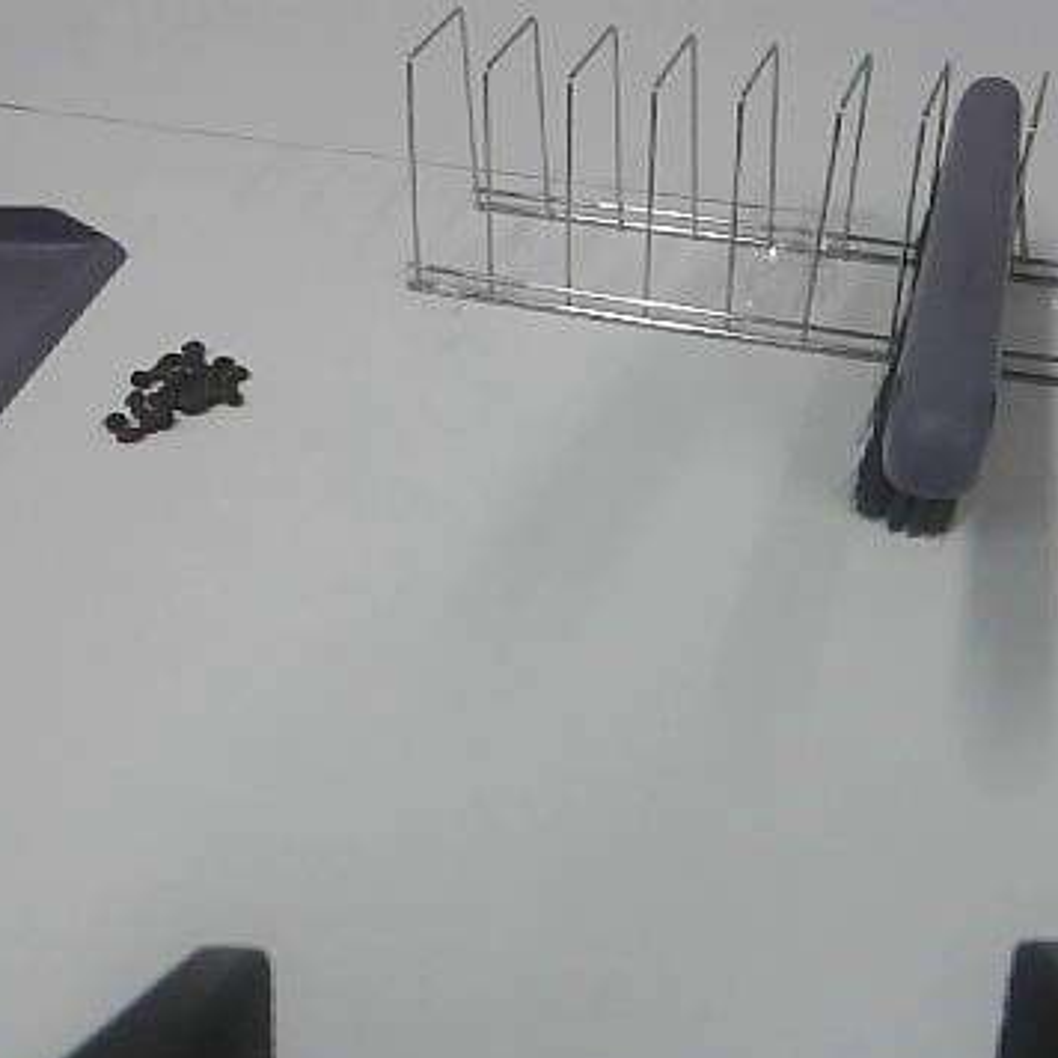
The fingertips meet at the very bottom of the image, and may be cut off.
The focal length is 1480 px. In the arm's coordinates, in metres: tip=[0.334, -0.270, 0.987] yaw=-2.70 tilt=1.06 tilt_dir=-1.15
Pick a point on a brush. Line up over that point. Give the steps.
Brush: at (949, 298)
Spot straight below the gripper: below the picture
Offset right in the picture ≈ 0.113 m
Offset up in the picture ≈ 0.337 m
Picture right, in the arm's axes = (cos(yaw), sin(yaw)) = (cos(-2.70), sin(-2.70)) = (-0.904, -0.427)
Picture up, in the arm's axes = (-sin(yaw), cos(yaw)) = (0.427, -0.904)
Move = offset right × picture right + offset up × picture up = 0.113 × (-0.904, -0.427) + 0.337 × (0.427, -0.904) = (0.042, -0.353) m
Target = tip + move = (0.334, -0.270) + (0.042, -0.353) = (0.376, -0.623) m
Distance to move = √(0.042² + (-0.353)²) = 0.355 m
Lined up to begin with (within 0.02 m)? 0.355 ≥ 0.02, so no
